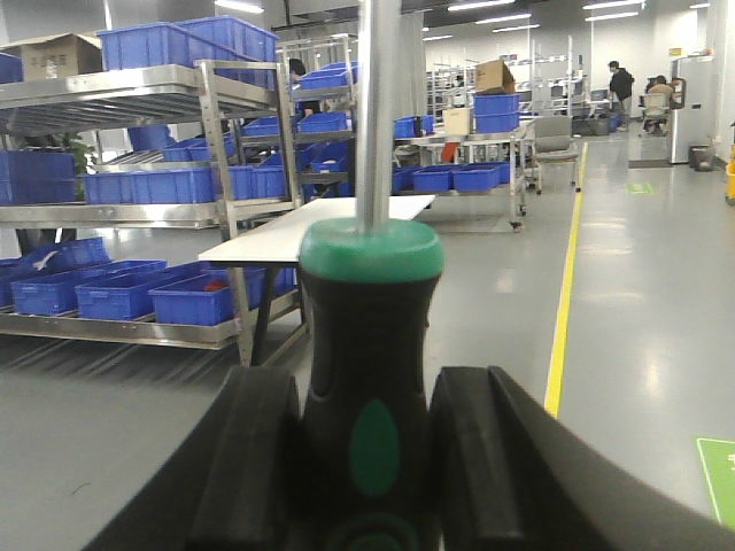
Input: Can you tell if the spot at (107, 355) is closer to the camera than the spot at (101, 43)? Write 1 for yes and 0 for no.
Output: 0
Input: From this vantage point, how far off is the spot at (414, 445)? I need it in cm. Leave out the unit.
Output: 9
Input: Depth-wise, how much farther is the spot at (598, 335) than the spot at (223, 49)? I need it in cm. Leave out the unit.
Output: 40
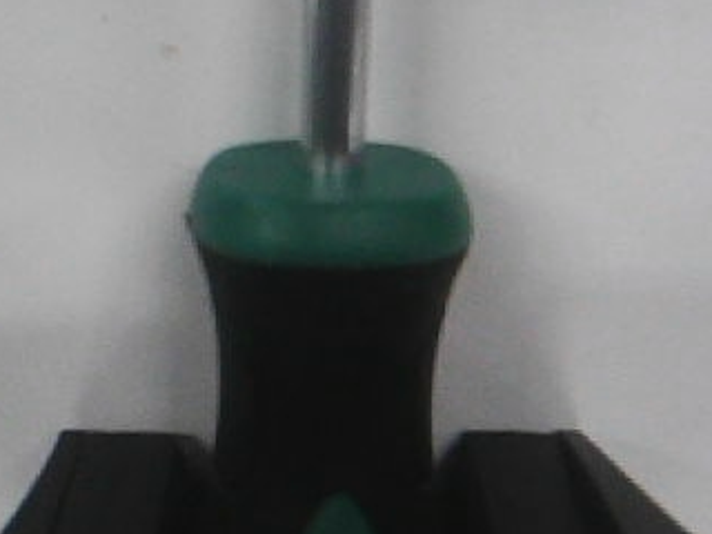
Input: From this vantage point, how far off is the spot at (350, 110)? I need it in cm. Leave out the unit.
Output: 10
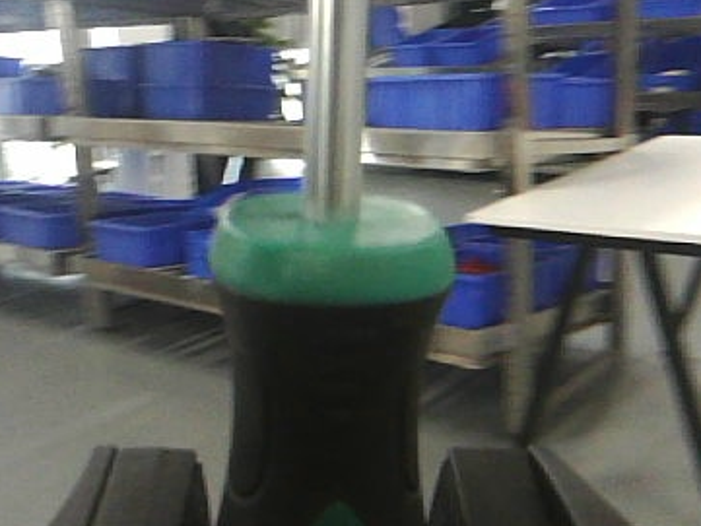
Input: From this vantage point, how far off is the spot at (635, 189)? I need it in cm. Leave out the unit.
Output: 234
